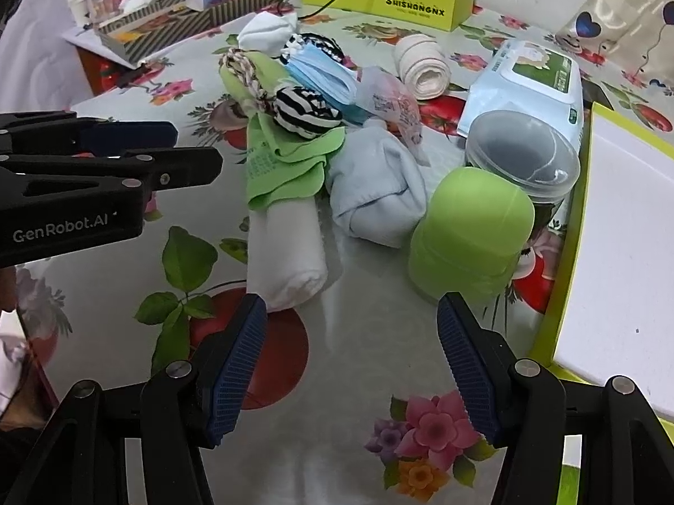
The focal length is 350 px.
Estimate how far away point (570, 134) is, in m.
0.202
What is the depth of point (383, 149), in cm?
18.6
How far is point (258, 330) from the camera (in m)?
0.105
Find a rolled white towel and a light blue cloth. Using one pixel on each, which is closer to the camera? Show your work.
Rolled white towel: pixel (288, 255), depth ≈ 16.5 cm
Light blue cloth: pixel (379, 187), depth ≈ 18.5 cm
Depths: 16.5 < 18.5
Answer: rolled white towel
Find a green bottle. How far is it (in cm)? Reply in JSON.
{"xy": [469, 244], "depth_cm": 13.5}
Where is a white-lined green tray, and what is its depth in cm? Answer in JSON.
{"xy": [638, 277], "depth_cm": 18.2}
